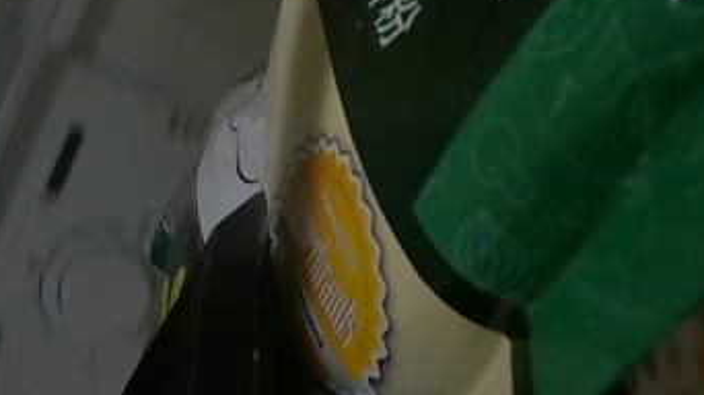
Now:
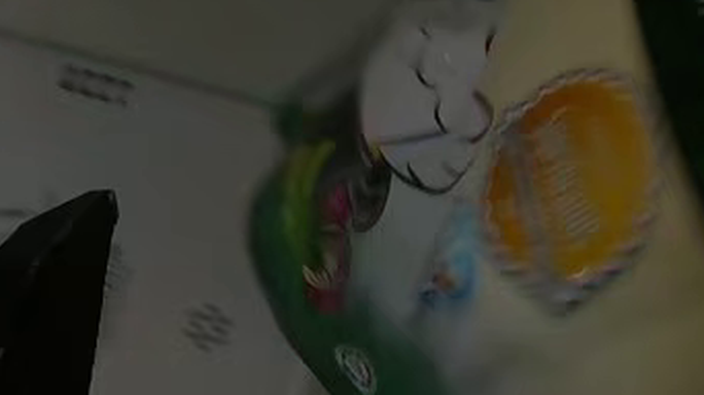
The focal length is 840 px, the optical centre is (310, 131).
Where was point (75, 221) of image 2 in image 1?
on the gripper
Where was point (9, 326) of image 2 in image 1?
on the gripper
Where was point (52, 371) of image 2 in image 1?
on the gripper
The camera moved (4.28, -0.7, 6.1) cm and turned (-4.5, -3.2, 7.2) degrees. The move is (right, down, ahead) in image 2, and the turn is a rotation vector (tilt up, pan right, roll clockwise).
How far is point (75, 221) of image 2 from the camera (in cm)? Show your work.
Match in image 1: it moves with the camera, so can't triangulate
Depth: about 9.5 cm
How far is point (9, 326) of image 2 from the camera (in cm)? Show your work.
Match in image 1: it moves with the camera, so can't triangulate
Depth: about 7.7 cm
